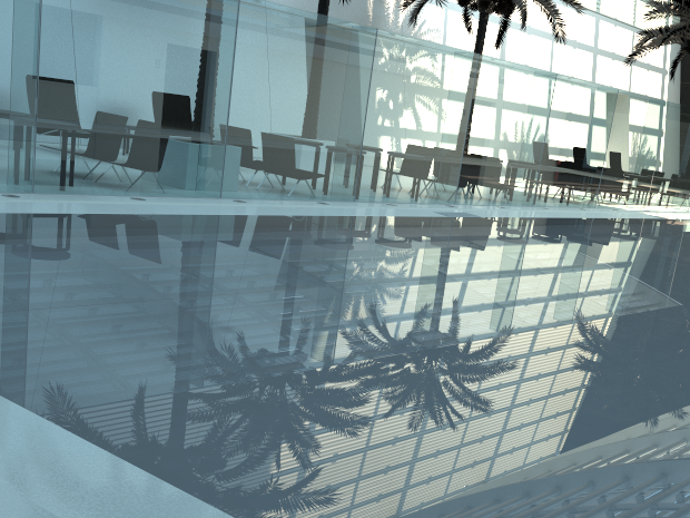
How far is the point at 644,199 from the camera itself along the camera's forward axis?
24216 mm

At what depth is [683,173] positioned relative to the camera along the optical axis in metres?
25.7

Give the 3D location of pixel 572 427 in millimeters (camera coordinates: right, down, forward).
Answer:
(1309, 962, 5451)

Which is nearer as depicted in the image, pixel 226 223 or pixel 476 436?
pixel 476 436

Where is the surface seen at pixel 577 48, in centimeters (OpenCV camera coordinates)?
(792, -710, 3380)

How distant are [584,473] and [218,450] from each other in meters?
1.81

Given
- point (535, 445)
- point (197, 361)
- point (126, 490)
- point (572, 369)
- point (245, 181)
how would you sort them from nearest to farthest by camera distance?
point (126, 490) < point (535, 445) < point (197, 361) < point (572, 369) < point (245, 181)

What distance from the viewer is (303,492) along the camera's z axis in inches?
158

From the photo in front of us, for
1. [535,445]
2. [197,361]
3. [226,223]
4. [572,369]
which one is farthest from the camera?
[226,223]

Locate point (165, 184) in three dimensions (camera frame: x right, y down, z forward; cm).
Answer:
(-230, -93, 1290)

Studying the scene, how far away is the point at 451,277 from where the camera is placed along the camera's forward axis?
1007 centimetres

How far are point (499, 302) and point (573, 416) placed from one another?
3.42m

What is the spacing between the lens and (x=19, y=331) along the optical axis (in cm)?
592

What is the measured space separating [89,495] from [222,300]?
386cm

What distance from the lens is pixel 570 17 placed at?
3344 cm

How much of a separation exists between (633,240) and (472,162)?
3.30 meters

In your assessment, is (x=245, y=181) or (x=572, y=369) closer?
(x=572, y=369)

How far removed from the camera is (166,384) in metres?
5.26

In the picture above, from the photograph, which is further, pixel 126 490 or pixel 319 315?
pixel 319 315

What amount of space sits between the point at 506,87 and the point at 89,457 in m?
15.4

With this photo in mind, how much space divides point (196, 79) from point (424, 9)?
15394 millimetres

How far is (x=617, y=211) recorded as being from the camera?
22.5 meters

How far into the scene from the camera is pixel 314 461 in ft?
14.4
